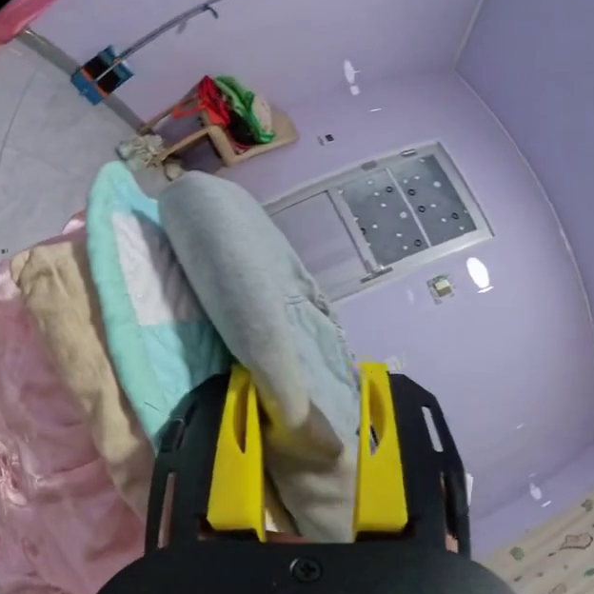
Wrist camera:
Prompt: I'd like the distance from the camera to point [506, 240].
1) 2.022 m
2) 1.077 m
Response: 1

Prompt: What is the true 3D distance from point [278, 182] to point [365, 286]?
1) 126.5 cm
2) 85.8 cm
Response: 1

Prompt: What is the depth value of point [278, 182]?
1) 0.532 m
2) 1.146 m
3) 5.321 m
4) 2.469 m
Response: 4

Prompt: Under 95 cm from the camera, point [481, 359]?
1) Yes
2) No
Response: 2

